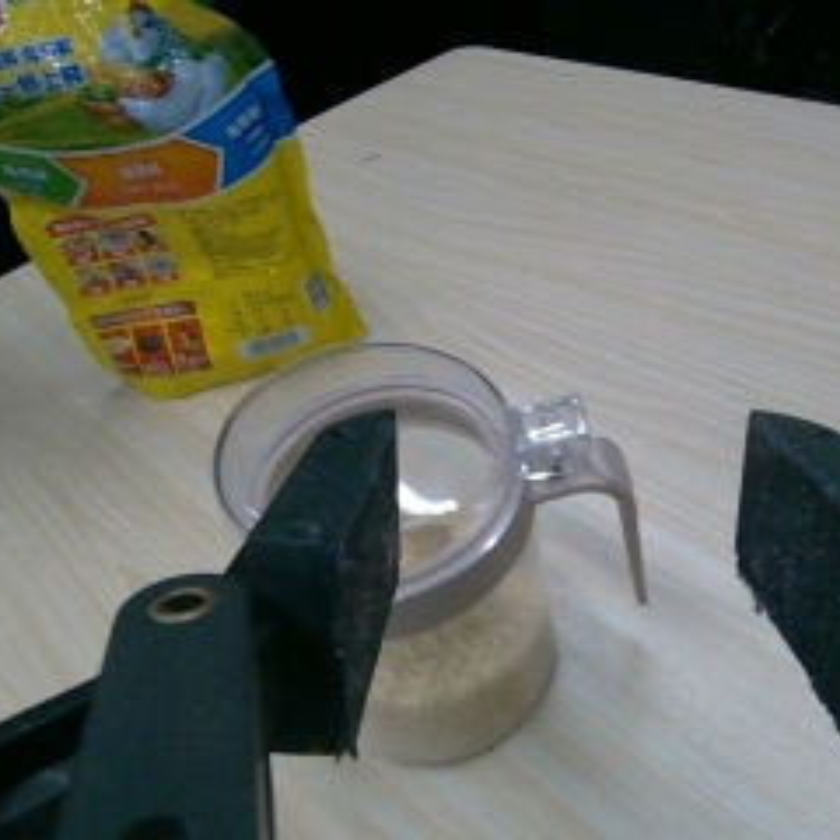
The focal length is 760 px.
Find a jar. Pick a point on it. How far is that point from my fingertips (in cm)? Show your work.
Where the fingertips would meet: at (566, 463), depth ~ 11.2 cm
Jar: at (495, 460), depth ~ 20.3 cm
Ahead = object depth - fingertip depth = 20.3 - 11.2 = 9.1 cm
Right of the fingertips ~ -1.2 cm
Down from the fingertips ~ 0.4 cm
Distance = sqrt(ahead**2 + right**2 + down**2) = sqrt(9.1**2 + (-1.2)**2 + 0.4**2) = 9.2 cm
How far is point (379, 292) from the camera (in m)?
0.434
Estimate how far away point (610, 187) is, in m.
0.490
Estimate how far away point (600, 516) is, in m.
0.300
